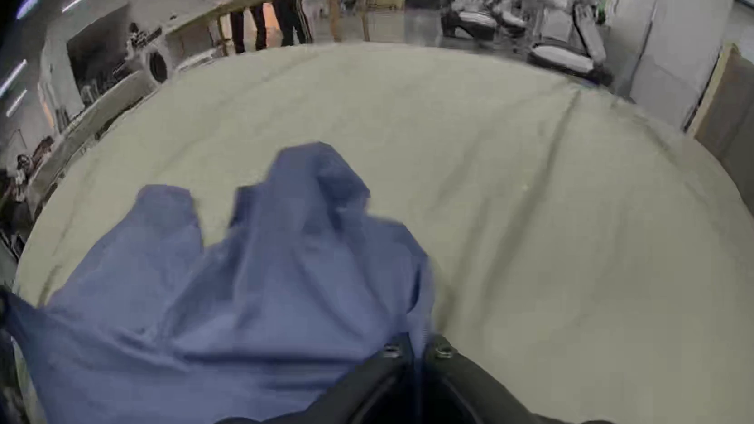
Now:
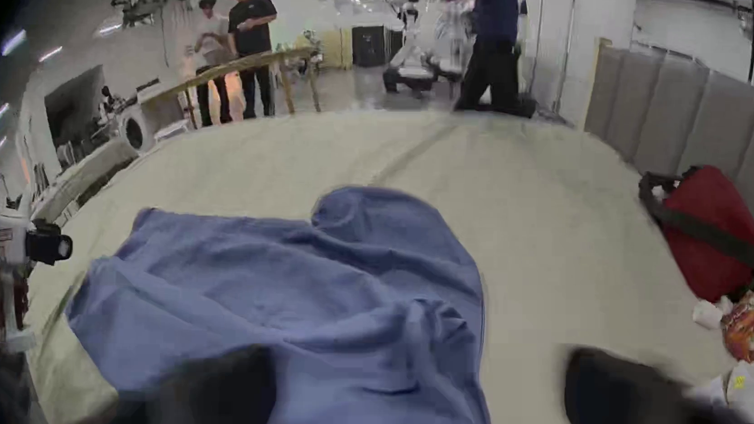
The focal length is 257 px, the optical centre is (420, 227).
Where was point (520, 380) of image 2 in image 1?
out of view
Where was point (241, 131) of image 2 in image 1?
[276, 59]
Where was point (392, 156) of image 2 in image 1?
[529, 135]
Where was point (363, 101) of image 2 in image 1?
[416, 40]
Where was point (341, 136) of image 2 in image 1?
[430, 81]
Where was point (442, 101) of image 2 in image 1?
[505, 54]
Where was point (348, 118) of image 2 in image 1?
[431, 57]
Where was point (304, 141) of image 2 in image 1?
[370, 80]
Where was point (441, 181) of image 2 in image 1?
[619, 208]
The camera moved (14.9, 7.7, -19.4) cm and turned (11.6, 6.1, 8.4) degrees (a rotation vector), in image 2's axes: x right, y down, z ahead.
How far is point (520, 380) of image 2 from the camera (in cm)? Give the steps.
Same point in image 1: out of view, so can't triangulate
Estimated depth ≈ 18.5 cm
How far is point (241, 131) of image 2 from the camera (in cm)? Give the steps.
Same point in image 1: (276, 59)
Lens distortion: too large to triangulate
Estimated depth ≈ 72.8 cm
